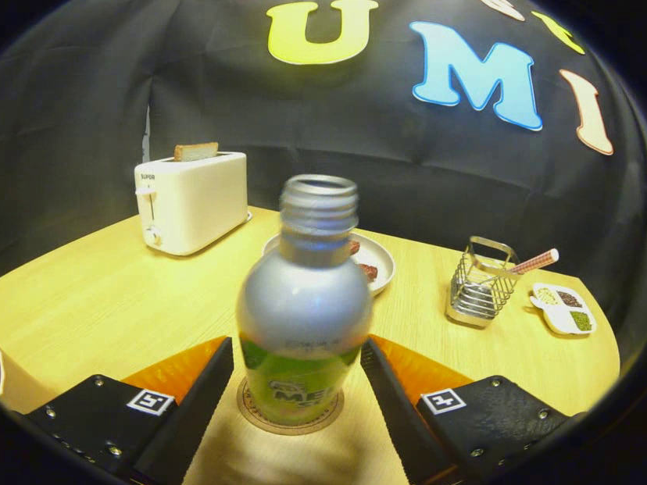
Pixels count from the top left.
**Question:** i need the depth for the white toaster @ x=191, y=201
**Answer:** The depth is 353 millimetres.

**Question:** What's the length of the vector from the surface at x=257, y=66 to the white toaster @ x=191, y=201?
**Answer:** My estimate is 521 millimetres.

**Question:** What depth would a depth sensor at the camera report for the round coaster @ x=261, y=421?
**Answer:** I'd estimate 144 millimetres.

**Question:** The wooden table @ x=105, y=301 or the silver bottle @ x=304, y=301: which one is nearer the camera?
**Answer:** Pretty sure it's the silver bottle.

